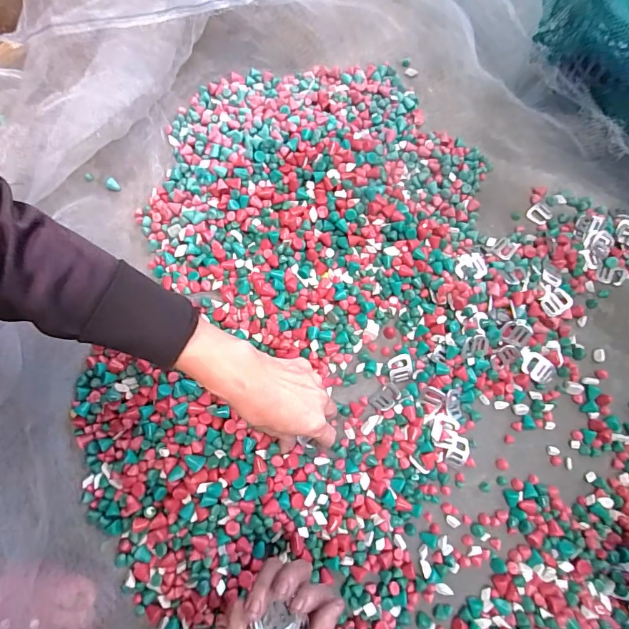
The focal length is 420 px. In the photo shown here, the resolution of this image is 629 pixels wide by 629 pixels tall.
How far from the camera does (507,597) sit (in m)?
0.40

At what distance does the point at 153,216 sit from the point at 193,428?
0.25 m

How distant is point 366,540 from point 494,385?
212 millimetres

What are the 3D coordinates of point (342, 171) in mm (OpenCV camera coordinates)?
(34, -173, 509)

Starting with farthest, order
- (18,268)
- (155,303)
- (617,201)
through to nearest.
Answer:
(617,201), (155,303), (18,268)

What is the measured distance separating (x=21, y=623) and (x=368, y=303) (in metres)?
0.43

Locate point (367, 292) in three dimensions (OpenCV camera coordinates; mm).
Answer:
(61, -25, 485)

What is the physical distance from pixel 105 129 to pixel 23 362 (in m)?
0.28

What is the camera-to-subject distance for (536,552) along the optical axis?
41.5 cm

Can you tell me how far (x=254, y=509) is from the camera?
40.8cm

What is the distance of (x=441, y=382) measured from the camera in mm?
455

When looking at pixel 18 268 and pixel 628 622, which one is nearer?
pixel 18 268

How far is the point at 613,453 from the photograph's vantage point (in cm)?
45.2

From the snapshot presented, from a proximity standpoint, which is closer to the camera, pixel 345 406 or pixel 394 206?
pixel 345 406

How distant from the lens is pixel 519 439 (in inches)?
17.95

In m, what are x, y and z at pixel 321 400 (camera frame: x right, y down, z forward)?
(0.006, 0.076, 0.372)

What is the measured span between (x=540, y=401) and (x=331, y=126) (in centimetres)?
40.2

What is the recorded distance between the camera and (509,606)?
398 millimetres

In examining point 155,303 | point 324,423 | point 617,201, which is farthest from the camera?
point 617,201

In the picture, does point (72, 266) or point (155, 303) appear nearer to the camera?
point (72, 266)

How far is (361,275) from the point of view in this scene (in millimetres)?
498

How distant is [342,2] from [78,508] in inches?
28.70

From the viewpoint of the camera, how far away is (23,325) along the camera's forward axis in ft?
1.30
